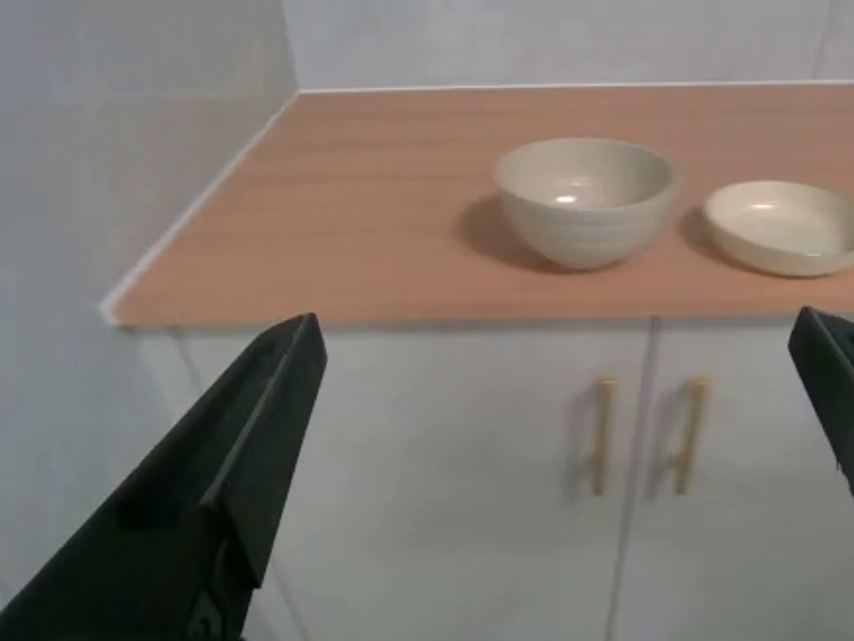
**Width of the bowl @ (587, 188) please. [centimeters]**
Edge to edge, the bowl @ (587, 188) spans 12.2cm.

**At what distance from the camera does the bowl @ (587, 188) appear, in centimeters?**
The bowl @ (587, 188) has a depth from the camera of 56.2cm.

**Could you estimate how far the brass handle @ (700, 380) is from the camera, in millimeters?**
The depth of the brass handle @ (700, 380) is 542mm.

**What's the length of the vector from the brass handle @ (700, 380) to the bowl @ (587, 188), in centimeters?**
Measured point to point, the brass handle @ (700, 380) and the bowl @ (587, 188) are 19.4cm apart.

